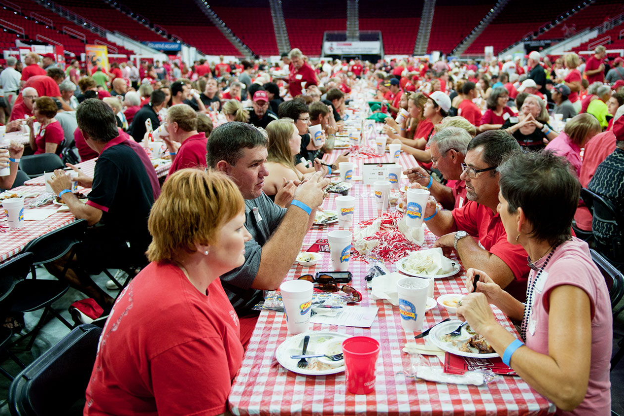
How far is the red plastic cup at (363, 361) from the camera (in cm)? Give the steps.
Endpoints: (360, 336), (360, 394)
Actual size ≈ 16.9 cm
Size in the image = 394 − 336 = 58 px
Focal length ≈ 450 px
Depth = focal length × actual size / size in the image = 450 × 16.9 / 58 = 131.1 cm
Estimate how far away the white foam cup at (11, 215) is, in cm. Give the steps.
Endpoints: (13, 197), (13, 228)
Actual size ≈ 21.4 cm
Size in the image = 228 − 197 = 31 px
Depth = focal length × actual size / size in the image = 450 × 21.4 / 31 = 310.6 cm
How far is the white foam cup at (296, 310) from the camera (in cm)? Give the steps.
Endpoints: (295, 279), (304, 332)
Actual size ≈ 19.3 cm
Size in the image = √((304 − 295)² + (332 − 279)²) = 54 px
Depth = focal length × actual size / size in the image = 450 × 19.3 / 54 = 160.8 cm
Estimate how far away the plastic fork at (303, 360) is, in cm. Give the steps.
Endpoints: (309, 336), (301, 367)
Actual size ≈ 10.9 cm
Size in the image = √((309 − 301)² + (367 − 336)²) = 32 px
Depth = focal length × actual size / size in the image = 450 × 10.9 / 32 = 153.3 cm
